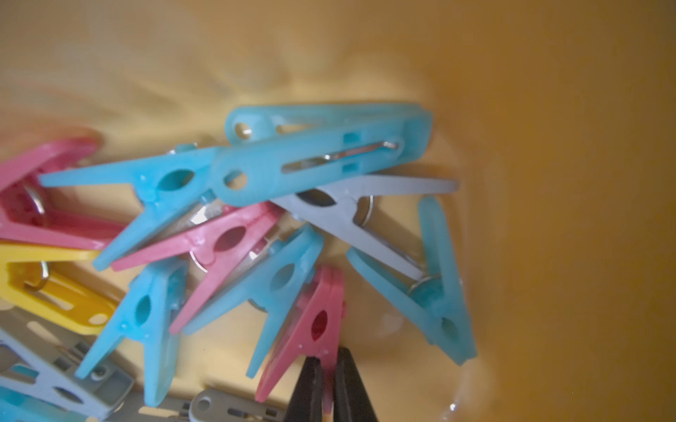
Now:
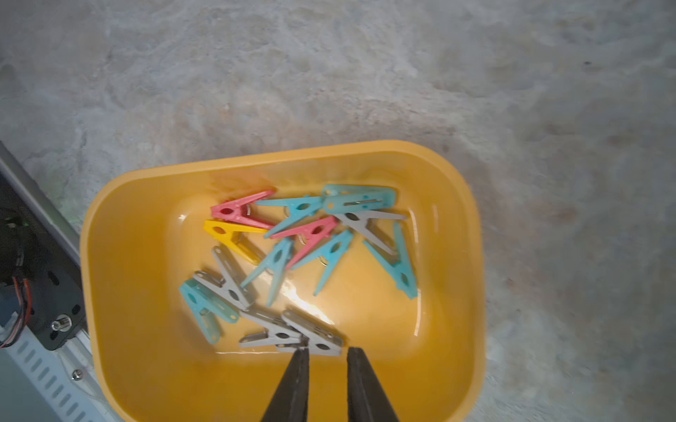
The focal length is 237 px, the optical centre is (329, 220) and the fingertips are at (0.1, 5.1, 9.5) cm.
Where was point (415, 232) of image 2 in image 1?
[476, 218]
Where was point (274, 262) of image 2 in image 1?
[138, 322]
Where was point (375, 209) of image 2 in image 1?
[379, 172]
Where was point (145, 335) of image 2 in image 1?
out of view
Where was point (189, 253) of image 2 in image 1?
out of view
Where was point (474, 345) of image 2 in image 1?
out of view
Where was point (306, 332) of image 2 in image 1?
out of view
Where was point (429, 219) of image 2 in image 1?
[510, 185]
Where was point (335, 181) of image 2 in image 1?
[260, 97]
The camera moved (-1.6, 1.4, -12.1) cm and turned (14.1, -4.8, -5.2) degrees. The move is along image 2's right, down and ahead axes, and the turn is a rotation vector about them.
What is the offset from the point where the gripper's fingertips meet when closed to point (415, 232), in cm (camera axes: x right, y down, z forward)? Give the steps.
Same point in image 1: (476, 218)
Lens distortion: small
With the camera's turn undone = (476, 218) rotated by (-14.1, 4.8, 5.2) degrees = (508, 295)
Shift in x = 508 - 415 = 93 px
Pixels from centre = 508 - 329 = 179 px
Depth = (focal length * move right - pixels from centre * move ahead) / shift = (237 * (-1.6) - 179 * (-12.1)) / 93 = (-379.2 - (-2165.9)) / 93 = 1786.7 / 93 = 19.2 cm
Right of the camera = (x - centre x) * depth / focal length = (415 - 329) * 19.2 / 237 = 7.0 cm
Down from the camera = (y - centre y) * depth / focal length = (232 - 220) * 19.2 / 237 = 1.0 cm
Offset = (right, down, depth) - fingertips = (7.0, 1.0, 19.2) - (0.1, 5.1, 9.5) = (6.9, -4.1, 9.7) cm
Would closing now pinch that exact spot? no
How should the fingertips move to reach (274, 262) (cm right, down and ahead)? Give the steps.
Same point in image 1: (138, 322)
Lens distortion: small
With the camera's turn undone = (138, 322) rotated by (-14.1, 4.8, 5.2) degrees = (134, 371)
Shift in x = 134 - 274 = -140 px
Pixels from centre = 134 - 329 = -195 px
Depth = (focal length * move right - pixels from centre * move ahead) / shift = (237 * (-1.6) - (-195) * (-12.1)) / (-140) = (-379.2 - 2359.5) / (-140) = -2738.7 / (-140) = 19.6 cm
Right of the camera: about -4.5 cm
Down from the camera: about 3.2 cm
Offset = (right, down, depth) - fingertips = (-4.5, 3.2, 19.6) - (0.1, 5.1, 9.5) = (-4.6, -1.9, 10.1) cm
Would closing now pinch that exact spot? no
